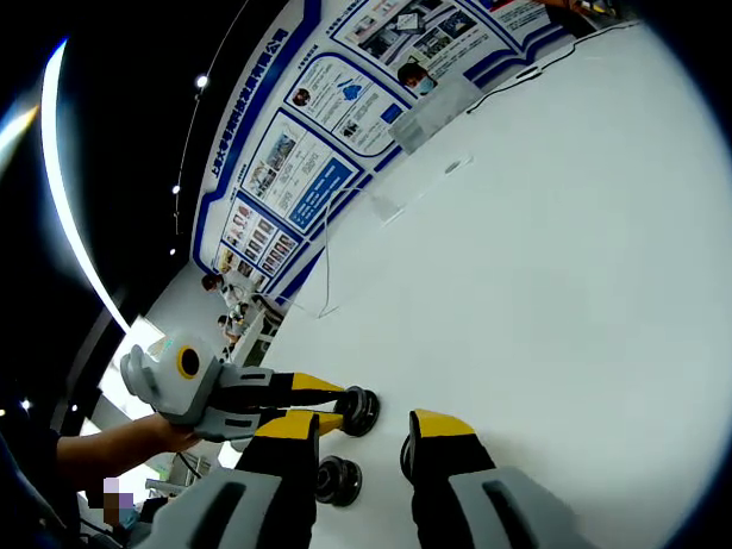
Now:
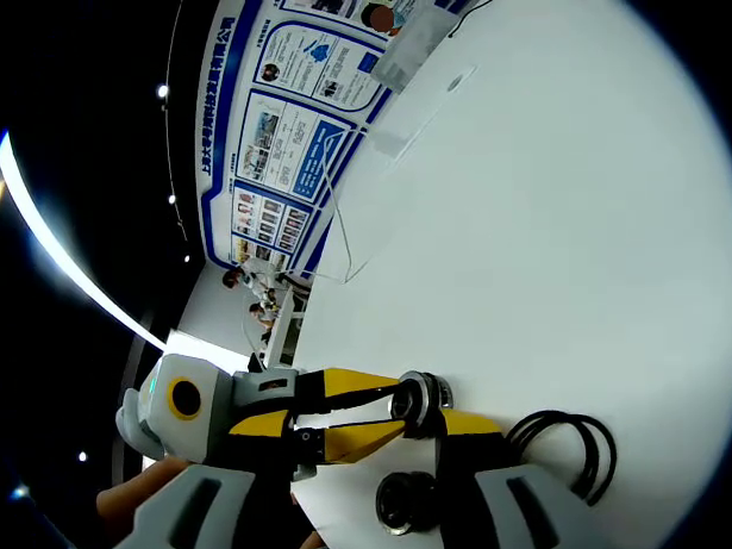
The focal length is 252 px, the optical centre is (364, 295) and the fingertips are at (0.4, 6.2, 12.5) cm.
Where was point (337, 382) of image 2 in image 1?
[301, 382]
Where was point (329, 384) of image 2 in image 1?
[295, 382]
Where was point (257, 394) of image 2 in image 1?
[239, 381]
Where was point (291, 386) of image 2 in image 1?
[267, 379]
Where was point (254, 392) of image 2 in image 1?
[236, 379]
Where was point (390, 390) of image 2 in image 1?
[337, 395]
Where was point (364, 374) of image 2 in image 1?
[322, 381]
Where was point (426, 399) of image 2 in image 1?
[359, 407]
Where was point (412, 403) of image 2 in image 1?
[349, 407]
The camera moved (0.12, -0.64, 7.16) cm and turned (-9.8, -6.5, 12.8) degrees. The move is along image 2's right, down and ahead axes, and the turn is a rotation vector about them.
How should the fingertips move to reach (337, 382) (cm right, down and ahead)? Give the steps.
Same point in image 1: (301, 382)
Lens distortion: too large to triangulate
Depth by eye ≈ 15.3 cm
Right of the camera ≈ -1.7 cm
Down from the camera ≈ 5.6 cm
Offset = (right, down, depth) − fingertips = (-1.7, 5.6, 15.3) − (0.4, 6.2, 12.5) = (-2.1, -0.6, 2.8) cm
Between the fingers? no
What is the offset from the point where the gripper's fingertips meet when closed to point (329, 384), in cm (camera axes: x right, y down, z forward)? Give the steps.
Same point in image 1: (295, 382)
Lens distortion: too large to triangulate
Depth by eye ≈ 15.3 cm
Right of the camera ≈ -2.3 cm
Down from the camera ≈ 5.7 cm
Offset = (right, down, depth) − fingertips = (-2.3, 5.7, 15.3) − (0.4, 6.2, 12.5) = (-2.7, -0.5, 2.8) cm
Between the fingers? no
